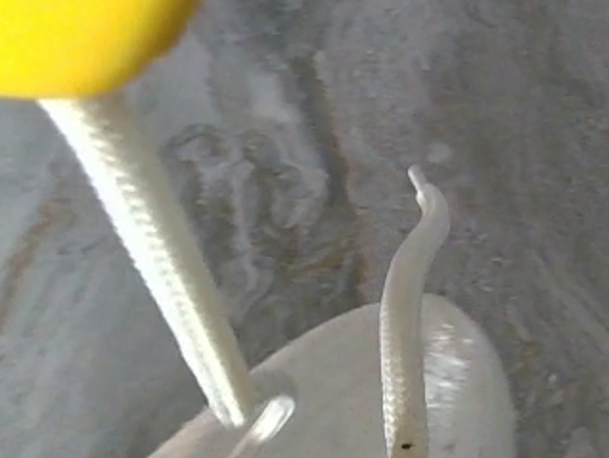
Query: From where this photo was taken, how far away is the spot at (299,443)?
A: 404mm
B: 204mm
Result: B
Query: How much distance separates the camera from the spot at (272,160)?
A: 519mm
B: 306mm
Result: B
Query: Now determine: the spot at (608,125) or the spot at (382,35), which is farther from the camera?
A: the spot at (608,125)
B: the spot at (382,35)
Result: B
Query: Of the spot at (454,117) and the spot at (573,234), which one is farther from the camera?
A: the spot at (573,234)
B: the spot at (454,117)
Result: B
Query: From where this photo was taken, how far away is the spot at (330,292)?
A: 157mm
B: 261mm
Result: B
